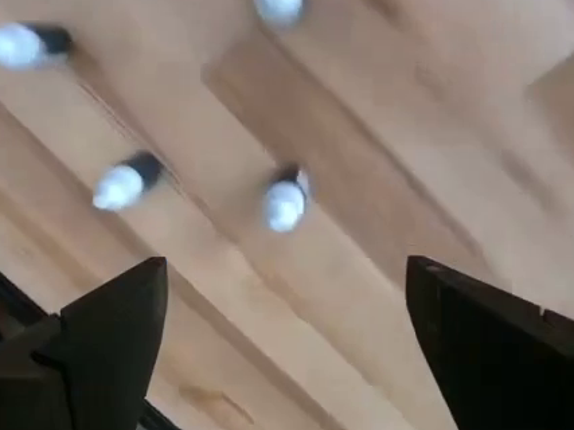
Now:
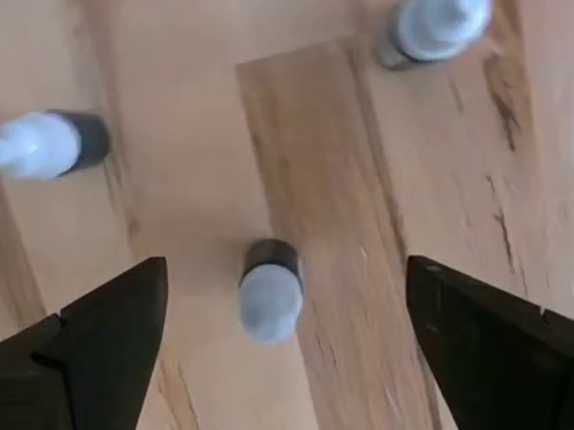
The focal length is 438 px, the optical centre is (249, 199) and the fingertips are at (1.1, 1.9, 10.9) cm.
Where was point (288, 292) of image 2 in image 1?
[292, 198]
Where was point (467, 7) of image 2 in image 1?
out of view
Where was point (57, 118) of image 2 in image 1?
[123, 169]
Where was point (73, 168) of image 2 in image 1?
[145, 191]
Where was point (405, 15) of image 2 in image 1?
out of view
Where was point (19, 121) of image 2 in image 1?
[105, 179]
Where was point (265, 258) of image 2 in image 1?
[275, 179]
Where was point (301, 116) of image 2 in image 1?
[256, 87]
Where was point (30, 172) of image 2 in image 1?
[122, 205]
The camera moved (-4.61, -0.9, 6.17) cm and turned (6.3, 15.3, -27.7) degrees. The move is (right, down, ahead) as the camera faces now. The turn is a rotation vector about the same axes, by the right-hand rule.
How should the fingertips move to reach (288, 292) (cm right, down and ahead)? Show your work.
Same point in image 1: (292, 198)
Lens distortion: small
Without the rotation = (292, 198) rotated by (-6.3, -15.3, 27.7) degrees = (162, 237)
Disparity in x = 162 - 288 = -126 px
Pixels from centre = 162 - 249 = -87 px
Depth = (focal length * move right - pixels from centre * move ahead) / disparity = (438 * (-4.61) - (-87) * 6.17) / (-126) = (-2019.18 - (-536.79)) / (-126) = -1482.39 / (-126) = 11.8 cm
Right of the camera = (x - centre x) * depth / focal length = (288 - 249) * 11.8 / 438 = 1.1 cm
Down from the camera = (y - centre y) * depth / focal length = (292 - 199) * 11.8 / 438 = 2.5 cm
Offset = (right, down, depth) - fingertips = (1.1, 2.5, 11.8) - (1.1, 1.9, 10.9) = (0.0, 0.6, 0.9) cm
Is that point where the fingertips would close? maybe
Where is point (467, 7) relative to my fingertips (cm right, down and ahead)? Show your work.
Same point in image 1: out of view, so can't triangulate
Depth ~ 9.1 cm
Right of the camera = (x - centre x) * depth / focal length = (467 - 249) * 9.1 / 438 = 4.5 cm
Down from the camera = (y - centre y) * depth / focal length = (7 - 199) * 9.1 / 438 = -4.0 cm
Offset = (right, down, depth) - fingertips = (4.5, -4.0, 9.1) - (1.1, 1.9, 10.9) = (3.4, -5.9, -1.8) cm
Is that point where the fingertips would close? no
